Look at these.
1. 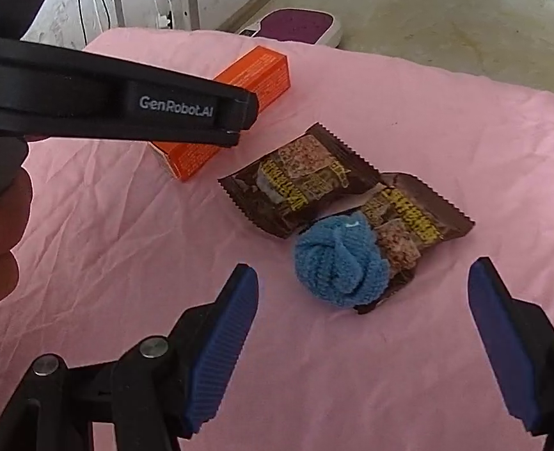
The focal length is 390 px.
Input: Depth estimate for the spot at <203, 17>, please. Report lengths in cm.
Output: 144.8 centimeters.
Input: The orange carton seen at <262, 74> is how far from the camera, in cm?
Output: 20.4 centimeters.
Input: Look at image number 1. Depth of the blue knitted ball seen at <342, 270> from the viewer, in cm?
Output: 12.3 centimeters.
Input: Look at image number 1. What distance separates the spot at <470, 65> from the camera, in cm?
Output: 131.4 centimeters.
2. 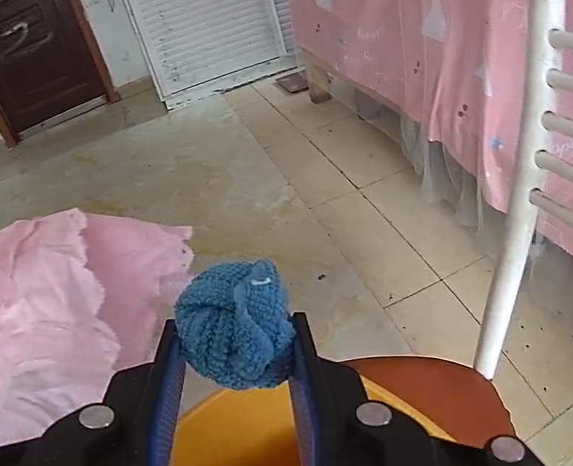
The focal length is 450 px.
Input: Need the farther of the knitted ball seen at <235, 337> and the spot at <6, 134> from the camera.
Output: The spot at <6, 134>.
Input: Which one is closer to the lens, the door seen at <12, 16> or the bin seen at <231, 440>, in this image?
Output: The bin.
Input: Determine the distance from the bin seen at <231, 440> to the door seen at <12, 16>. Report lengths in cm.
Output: 302.9 centimeters.
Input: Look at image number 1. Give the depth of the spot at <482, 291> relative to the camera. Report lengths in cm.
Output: 9.7 centimeters.
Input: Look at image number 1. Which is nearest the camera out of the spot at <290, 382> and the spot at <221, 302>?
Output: The spot at <221, 302>.
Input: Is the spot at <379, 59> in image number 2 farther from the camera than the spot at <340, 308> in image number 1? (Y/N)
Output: Y.
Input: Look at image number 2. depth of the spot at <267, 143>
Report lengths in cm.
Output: 189.5 centimeters.
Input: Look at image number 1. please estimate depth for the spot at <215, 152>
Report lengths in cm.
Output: 20.3 centimeters.
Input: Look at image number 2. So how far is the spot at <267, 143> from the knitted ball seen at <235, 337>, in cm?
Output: 184.1 centimeters.
